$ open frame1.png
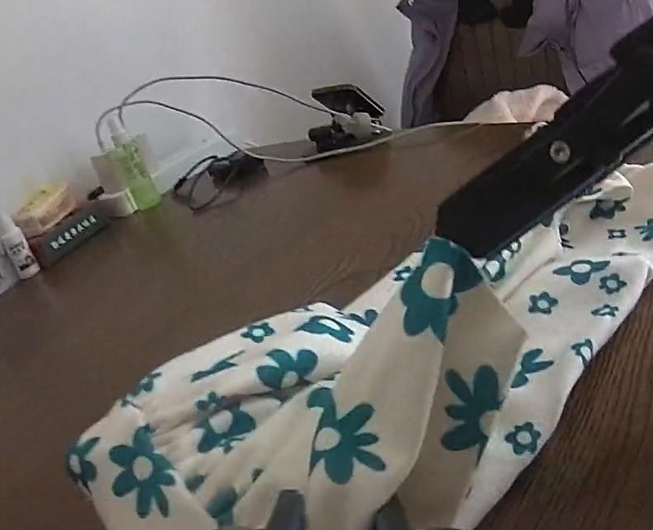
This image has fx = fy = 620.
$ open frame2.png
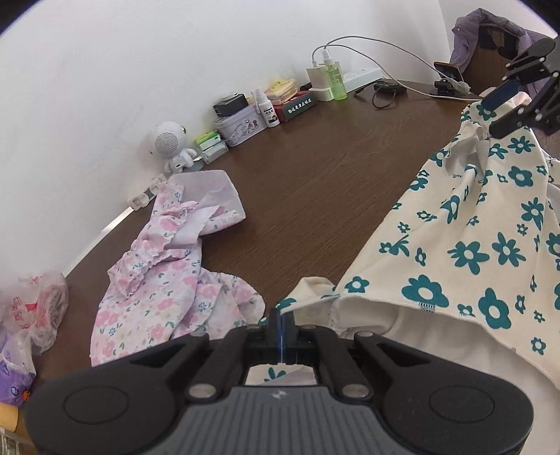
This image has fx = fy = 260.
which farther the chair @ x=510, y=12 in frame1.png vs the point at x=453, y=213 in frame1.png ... The chair @ x=510, y=12 in frame1.png
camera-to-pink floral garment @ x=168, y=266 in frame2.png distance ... 27.0 cm
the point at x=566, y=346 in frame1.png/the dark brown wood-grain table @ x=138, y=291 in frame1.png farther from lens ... The dark brown wood-grain table @ x=138, y=291 in frame1.png
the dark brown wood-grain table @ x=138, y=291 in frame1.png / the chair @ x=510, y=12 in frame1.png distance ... 79.5 cm
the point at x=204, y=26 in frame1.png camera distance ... 96.2 cm
